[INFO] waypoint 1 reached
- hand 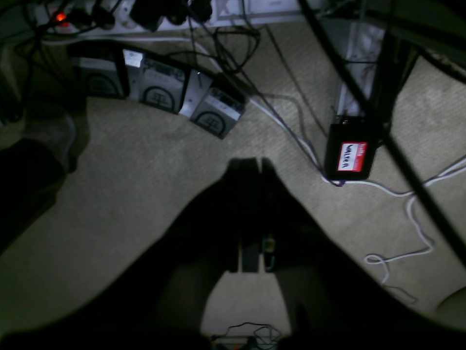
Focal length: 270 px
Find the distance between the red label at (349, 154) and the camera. Roughly 22.4 inches from the viewpoint.
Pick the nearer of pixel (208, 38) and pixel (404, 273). Going with pixel (208, 38).
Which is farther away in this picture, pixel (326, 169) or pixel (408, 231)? Pixel (408, 231), by depth.
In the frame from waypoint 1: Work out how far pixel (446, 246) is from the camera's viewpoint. I'd estimate 33.4 inches.
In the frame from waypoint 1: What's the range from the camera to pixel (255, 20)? Depth: 18.0 inches.
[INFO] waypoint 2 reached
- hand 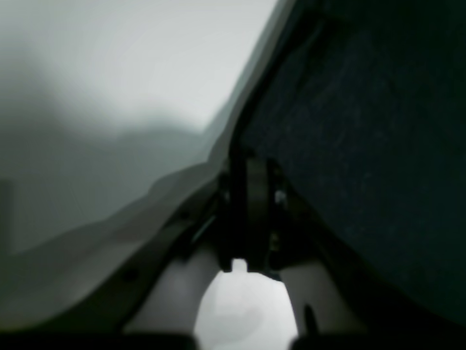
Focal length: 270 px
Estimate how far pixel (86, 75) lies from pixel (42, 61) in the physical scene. About 0.7 inches.
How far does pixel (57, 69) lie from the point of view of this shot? 4.8 inches from the camera.
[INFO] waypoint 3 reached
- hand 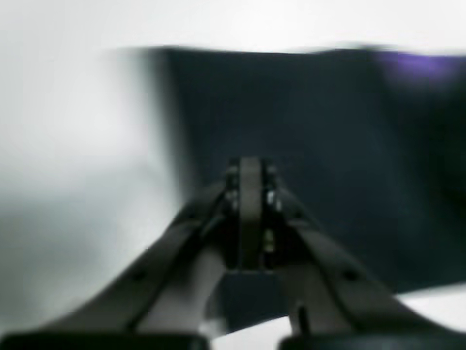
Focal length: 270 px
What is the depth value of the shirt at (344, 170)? 8.5 inches, roughly.
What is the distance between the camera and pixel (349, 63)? I'd estimate 9.3 inches.
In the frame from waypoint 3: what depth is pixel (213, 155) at The camera is 8.0 inches from pixel (213, 155).
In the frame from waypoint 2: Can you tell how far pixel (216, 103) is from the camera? Somewhere near 5.4 inches.
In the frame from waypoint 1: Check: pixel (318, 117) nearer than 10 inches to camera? no
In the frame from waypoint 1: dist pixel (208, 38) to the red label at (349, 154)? Estimated: 14.9 inches.
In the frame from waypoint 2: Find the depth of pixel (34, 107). It's 4.8 inches away.
